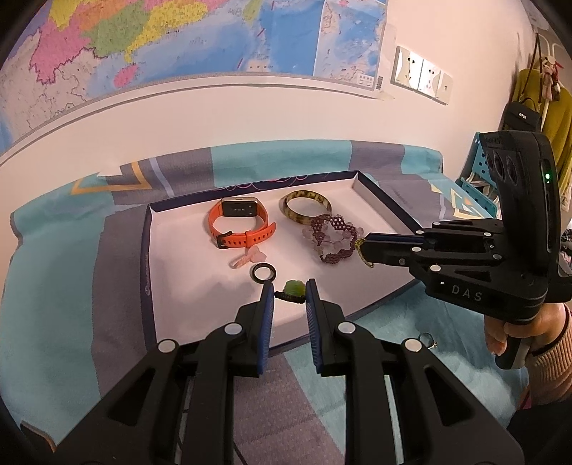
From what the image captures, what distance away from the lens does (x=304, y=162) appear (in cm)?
35.9

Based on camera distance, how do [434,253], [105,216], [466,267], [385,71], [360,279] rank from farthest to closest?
[385,71]
[105,216]
[360,279]
[434,253]
[466,267]

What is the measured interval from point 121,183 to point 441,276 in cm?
37.5

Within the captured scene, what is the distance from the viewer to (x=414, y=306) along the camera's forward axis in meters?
0.19

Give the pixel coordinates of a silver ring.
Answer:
(427, 338)

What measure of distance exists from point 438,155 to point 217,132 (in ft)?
1.93

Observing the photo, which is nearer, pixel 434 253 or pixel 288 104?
pixel 434 253

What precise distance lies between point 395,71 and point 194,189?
0.44m

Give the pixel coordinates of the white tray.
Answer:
(172, 286)

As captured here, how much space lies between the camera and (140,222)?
0.23 meters

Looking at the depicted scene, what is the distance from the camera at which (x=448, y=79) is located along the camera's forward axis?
0.35m

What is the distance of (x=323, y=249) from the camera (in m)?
0.23

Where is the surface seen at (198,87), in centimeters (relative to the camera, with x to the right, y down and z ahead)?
(-12.2, -19.4, 23.3)

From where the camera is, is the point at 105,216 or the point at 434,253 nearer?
the point at 434,253

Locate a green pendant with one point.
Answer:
(293, 287)

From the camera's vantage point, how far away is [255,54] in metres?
0.23

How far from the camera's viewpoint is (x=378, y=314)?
0.597ft

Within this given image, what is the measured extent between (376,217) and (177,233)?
0.842 feet

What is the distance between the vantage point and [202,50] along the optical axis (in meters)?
0.20

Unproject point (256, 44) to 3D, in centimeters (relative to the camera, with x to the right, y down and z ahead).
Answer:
(-4.3, -25.5, 21.9)
